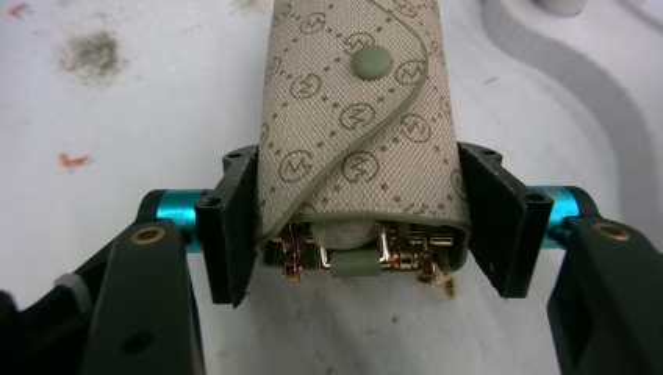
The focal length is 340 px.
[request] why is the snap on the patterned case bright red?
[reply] it's actually a muted green, not red.
[request] Determine the distance from the green snap button at [371, 61] to the beige patterned key pouch at [355, 117]. (Unit: m)
[reply] 0.016 m.
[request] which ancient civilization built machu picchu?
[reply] the inca
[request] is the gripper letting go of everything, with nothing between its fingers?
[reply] no, it's holding something
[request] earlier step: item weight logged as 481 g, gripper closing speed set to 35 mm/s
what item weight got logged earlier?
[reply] 481 g
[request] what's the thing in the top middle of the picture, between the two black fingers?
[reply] a patterned pouch or key case
